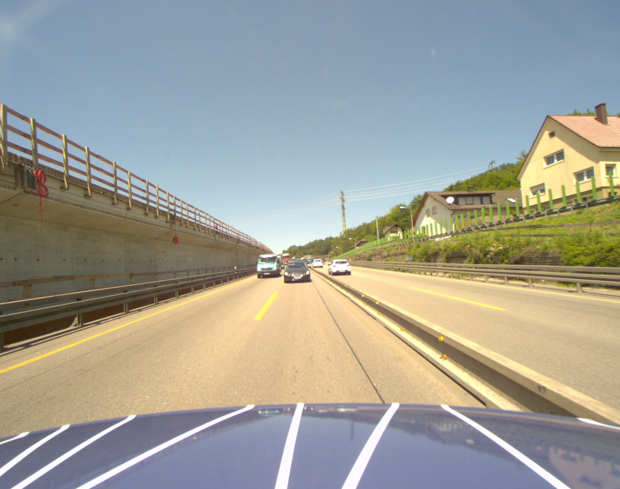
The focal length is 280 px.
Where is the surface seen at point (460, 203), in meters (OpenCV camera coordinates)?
(22.91, -6.06, 44.44)

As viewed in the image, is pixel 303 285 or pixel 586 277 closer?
pixel 586 277

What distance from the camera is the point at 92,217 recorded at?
1139 cm

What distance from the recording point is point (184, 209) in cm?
2048

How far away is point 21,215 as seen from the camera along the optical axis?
8.99 m

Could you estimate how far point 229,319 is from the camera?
8.05 meters

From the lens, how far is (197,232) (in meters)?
23.0

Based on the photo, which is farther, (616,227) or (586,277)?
(616,227)

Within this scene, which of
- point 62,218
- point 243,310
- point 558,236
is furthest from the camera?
point 558,236

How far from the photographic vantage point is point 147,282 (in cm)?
1668

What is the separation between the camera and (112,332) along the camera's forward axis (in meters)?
6.86

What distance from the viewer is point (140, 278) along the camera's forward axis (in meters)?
15.9

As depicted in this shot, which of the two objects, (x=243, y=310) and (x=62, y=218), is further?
(x=62, y=218)

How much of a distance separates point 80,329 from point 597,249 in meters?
17.4

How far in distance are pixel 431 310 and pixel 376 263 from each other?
26.5 metres

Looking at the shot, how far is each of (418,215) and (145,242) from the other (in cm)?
4831

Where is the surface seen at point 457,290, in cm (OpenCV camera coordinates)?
(646, 208, 1253)

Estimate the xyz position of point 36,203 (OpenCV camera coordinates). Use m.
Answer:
(-8.82, -1.31, 8.83)

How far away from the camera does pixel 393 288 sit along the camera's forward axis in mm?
14405

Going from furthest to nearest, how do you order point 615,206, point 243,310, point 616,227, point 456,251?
point 456,251 > point 615,206 > point 616,227 > point 243,310

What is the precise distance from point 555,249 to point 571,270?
3101 millimetres

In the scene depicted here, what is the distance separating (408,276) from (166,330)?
19.0m

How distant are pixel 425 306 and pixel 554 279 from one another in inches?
226
